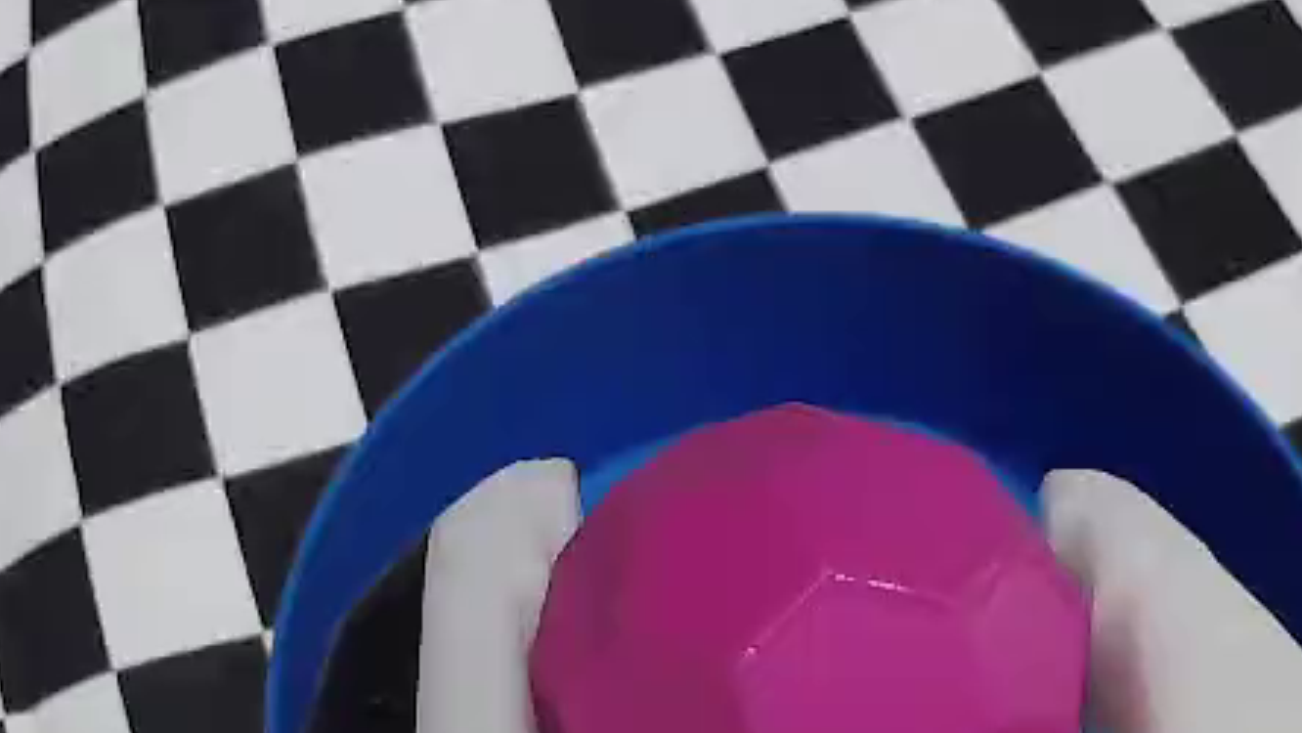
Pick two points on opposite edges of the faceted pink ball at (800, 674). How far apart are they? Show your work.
Real span ≈ 3.3 cm
Opposite edges: (532, 674), (1083, 674)
Span in pixels = 1083 - 532 = 551 px
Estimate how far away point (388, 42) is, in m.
0.214
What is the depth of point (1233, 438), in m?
0.151
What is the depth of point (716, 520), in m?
0.092
